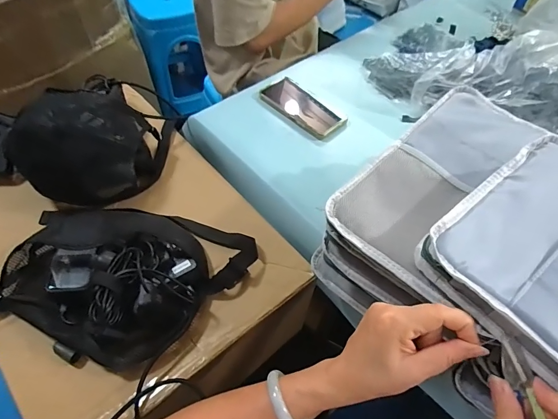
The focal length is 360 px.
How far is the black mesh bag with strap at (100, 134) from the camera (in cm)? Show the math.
Endpoints: (5, 142), (170, 142)
Real size ≈ 27.4 cm
Size in the image = 170 − 5 = 165 px
Depth = focal length × real size / size in the image = 360 × 27.4 / 165 = 59.8 cm
